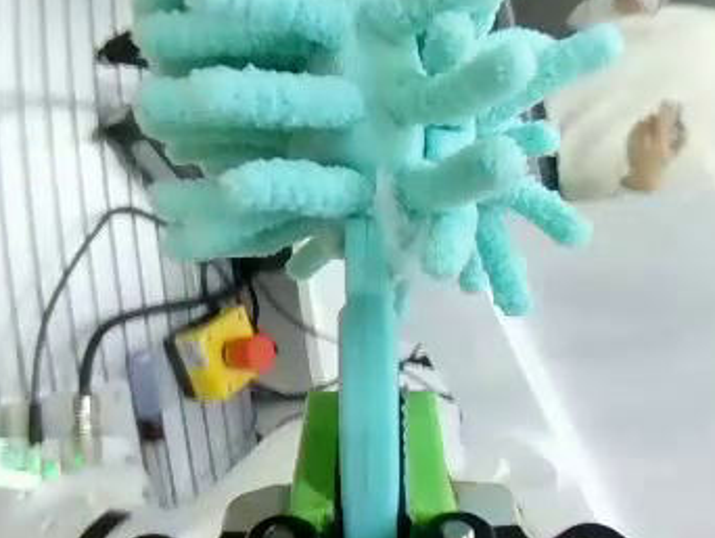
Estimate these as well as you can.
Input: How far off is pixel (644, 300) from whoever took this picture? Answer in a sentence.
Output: From the lens, pixel (644, 300) is about 58.4 cm away.
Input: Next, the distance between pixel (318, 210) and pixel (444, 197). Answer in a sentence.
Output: Measured in 3D, the distance from pixel (318, 210) to pixel (444, 197) is 1.8 cm.
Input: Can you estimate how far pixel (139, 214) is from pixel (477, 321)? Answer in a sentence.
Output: The estimated distance from pixel (139, 214) to pixel (477, 321) is 34.6 cm.
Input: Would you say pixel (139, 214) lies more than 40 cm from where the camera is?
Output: Yes
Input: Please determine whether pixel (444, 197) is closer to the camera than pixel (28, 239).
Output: Yes
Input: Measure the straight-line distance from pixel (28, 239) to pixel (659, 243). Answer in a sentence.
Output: Measured point to point, pixel (28, 239) and pixel (659, 243) are 52.6 cm apart.
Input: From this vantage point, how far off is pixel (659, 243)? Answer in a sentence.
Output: From the look of it, pixel (659, 243) is 54.5 cm from the camera.
